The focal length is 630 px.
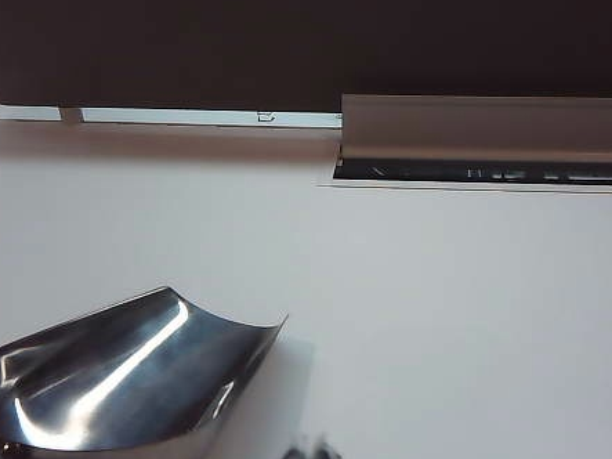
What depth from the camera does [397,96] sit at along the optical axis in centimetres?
62.1

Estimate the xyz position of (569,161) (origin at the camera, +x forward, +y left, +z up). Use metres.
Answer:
(0.602, -0.261, 0.068)

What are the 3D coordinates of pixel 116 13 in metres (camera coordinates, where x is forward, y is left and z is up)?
(0.650, 0.189, 0.217)

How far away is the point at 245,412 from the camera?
0.330m

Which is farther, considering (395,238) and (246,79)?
(246,79)

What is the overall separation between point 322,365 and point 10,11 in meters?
0.534

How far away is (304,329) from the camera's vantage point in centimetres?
38.7

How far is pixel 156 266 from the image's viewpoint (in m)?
0.461

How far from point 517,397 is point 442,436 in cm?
5.0

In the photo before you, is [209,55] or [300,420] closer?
[300,420]

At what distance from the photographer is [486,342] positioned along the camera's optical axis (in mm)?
368

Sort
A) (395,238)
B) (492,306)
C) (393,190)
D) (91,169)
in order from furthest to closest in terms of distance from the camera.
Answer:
1. (91,169)
2. (393,190)
3. (395,238)
4. (492,306)

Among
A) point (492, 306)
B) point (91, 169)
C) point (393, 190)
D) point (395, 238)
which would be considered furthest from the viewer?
point (91, 169)

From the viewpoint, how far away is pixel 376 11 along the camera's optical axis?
23.53 inches

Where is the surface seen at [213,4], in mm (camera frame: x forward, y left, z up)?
(626, 90, 221)

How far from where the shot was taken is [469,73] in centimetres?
61.3

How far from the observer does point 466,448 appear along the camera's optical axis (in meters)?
0.299

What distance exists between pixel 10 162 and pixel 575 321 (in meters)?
0.540

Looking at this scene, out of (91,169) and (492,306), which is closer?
(492,306)

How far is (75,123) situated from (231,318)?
0.438 metres

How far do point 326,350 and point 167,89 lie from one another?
41.5 centimetres

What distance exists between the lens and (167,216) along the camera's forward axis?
1.734ft

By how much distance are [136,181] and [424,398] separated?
367mm
